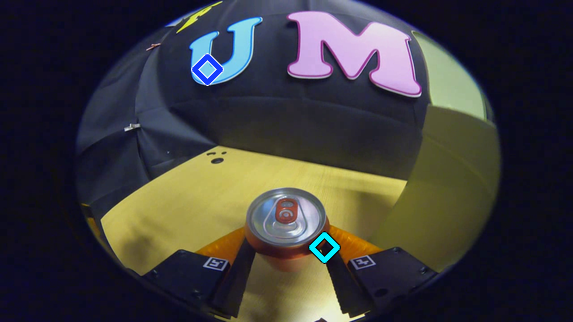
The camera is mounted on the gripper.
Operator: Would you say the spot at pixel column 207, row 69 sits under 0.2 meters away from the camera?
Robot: No.
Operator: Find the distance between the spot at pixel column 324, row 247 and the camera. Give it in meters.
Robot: 0.096 meters.
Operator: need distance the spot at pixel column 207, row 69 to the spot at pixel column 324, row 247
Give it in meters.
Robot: 0.571 meters.
